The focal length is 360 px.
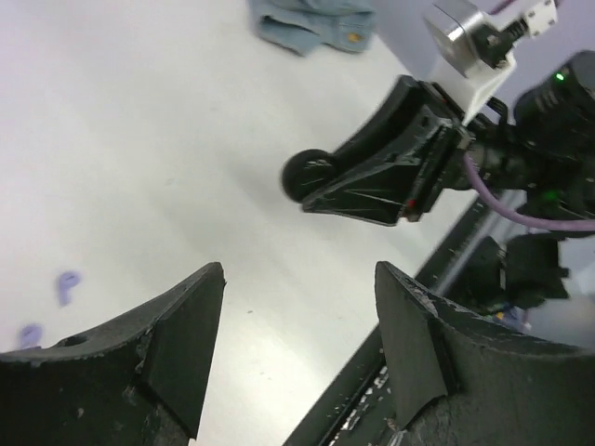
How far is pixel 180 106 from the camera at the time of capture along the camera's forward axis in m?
0.467

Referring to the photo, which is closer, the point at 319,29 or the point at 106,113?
the point at 106,113

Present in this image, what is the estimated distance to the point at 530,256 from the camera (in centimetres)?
44.8

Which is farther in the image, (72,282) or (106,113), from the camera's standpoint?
(106,113)

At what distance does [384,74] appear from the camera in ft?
2.151

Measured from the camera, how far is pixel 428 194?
279 mm

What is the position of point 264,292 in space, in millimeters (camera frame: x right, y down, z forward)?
(-46, 83, 431)

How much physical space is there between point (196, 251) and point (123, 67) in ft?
0.834

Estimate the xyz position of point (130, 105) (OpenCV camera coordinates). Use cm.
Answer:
(-21.1, -14.3, 44.0)

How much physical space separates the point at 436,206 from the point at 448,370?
560 mm

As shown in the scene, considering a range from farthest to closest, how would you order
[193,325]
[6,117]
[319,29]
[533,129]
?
[319,29] > [6,117] > [533,129] > [193,325]

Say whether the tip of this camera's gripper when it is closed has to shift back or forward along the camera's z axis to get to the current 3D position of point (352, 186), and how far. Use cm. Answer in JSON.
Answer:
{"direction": "forward", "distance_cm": 13.1}

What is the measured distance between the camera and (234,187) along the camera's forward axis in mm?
460

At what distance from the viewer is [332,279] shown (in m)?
0.474

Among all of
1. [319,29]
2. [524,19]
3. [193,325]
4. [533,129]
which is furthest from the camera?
[319,29]

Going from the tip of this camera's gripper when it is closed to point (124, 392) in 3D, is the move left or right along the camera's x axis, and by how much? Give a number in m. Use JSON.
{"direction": "left", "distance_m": 0.030}

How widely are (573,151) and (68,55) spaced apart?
530 mm

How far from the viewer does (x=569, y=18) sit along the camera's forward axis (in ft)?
1.771

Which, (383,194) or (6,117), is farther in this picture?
(6,117)

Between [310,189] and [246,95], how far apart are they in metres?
0.289

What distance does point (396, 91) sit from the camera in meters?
0.276

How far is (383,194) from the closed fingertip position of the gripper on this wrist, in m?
0.155

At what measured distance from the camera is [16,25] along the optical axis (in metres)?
0.415

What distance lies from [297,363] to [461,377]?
37.8 cm

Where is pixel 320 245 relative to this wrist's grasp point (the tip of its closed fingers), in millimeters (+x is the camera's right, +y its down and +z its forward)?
(25, 12, 333)

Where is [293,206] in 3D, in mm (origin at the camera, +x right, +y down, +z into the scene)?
(-13, -21, 486)

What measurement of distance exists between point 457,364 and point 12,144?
1.520 ft
